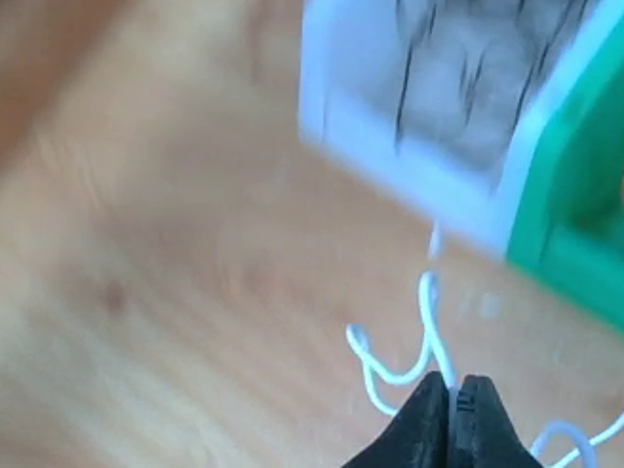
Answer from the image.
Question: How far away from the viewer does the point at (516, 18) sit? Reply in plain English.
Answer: Around 39.9 centimetres.

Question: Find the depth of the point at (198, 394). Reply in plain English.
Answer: It's roughly 41.7 centimetres from the lens.

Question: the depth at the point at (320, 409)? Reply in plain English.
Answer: Somewhere near 38.9 centimetres.

